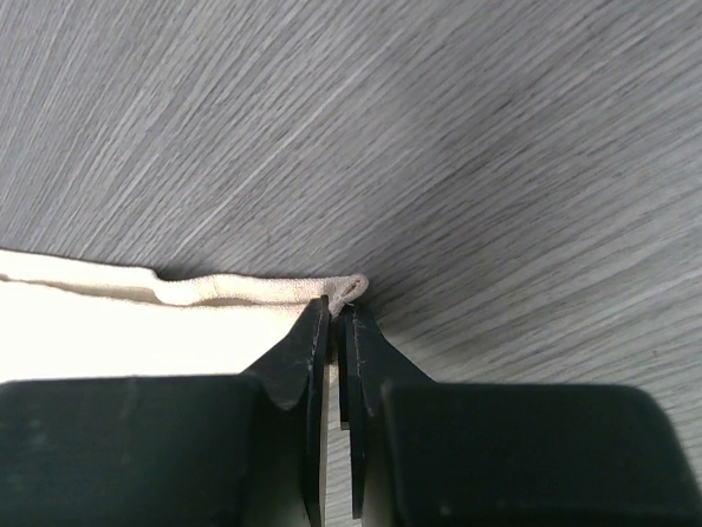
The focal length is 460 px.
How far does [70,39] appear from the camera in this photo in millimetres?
178

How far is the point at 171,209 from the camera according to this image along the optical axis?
179 mm

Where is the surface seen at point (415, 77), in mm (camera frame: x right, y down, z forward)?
(17, -50, 123)

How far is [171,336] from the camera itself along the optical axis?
7.82 inches

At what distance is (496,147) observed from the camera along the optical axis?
11.9 centimetres

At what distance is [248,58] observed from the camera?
0.144 metres

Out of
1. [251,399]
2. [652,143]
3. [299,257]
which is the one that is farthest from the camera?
[299,257]

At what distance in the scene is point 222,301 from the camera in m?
0.179

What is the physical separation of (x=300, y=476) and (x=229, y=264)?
112mm

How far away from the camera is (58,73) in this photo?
0.613 feet

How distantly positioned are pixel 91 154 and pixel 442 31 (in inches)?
6.00

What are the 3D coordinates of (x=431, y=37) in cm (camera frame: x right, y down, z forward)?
(2.1, -5.8, 11.8)

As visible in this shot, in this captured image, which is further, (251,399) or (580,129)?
(580,129)

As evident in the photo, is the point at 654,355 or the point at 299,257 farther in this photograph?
the point at 299,257

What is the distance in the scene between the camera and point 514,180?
0.119 meters

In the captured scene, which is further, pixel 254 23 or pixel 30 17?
pixel 30 17

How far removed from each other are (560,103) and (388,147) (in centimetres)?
4.6

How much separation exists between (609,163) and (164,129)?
145mm

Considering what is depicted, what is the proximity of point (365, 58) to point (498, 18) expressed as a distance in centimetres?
3.6

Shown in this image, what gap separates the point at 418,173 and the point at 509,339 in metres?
0.054

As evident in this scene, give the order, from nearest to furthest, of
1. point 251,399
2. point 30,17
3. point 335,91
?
1. point 251,399
2. point 335,91
3. point 30,17

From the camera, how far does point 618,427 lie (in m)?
0.032

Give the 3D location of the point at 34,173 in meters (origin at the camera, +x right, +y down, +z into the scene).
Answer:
(-0.149, -0.043, 0.214)
